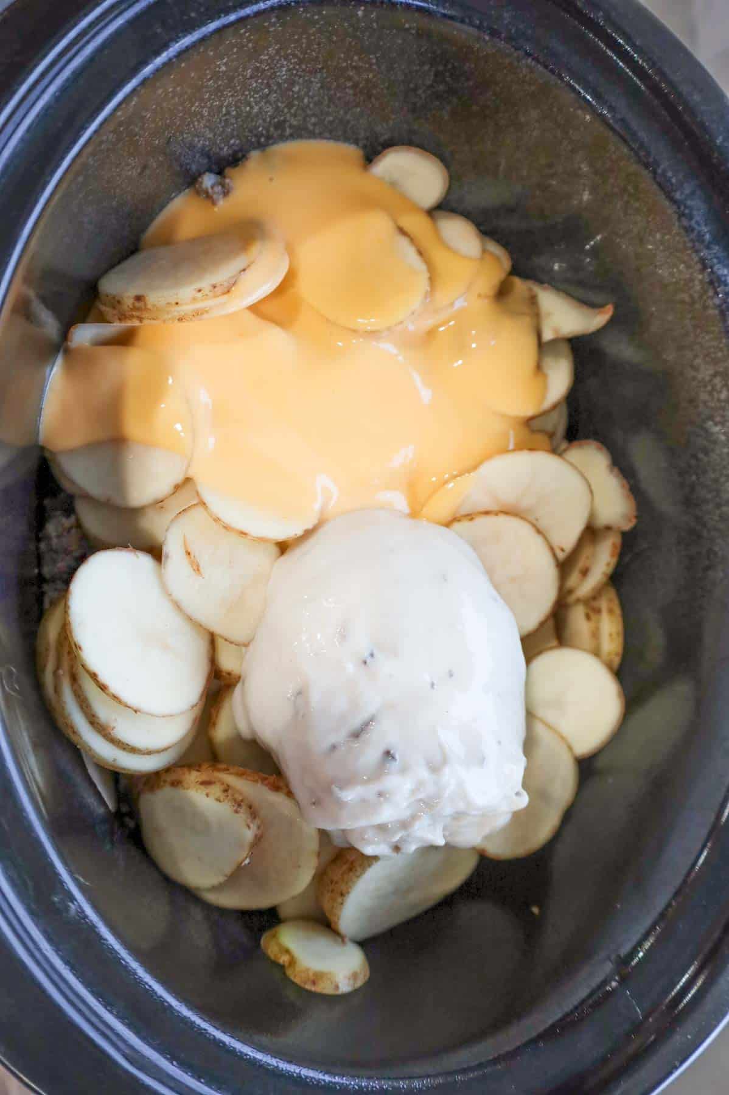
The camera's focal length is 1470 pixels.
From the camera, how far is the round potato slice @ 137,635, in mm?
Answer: 460mm
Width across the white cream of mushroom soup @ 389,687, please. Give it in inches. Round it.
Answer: 3in
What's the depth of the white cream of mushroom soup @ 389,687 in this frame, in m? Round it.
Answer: 0.45m
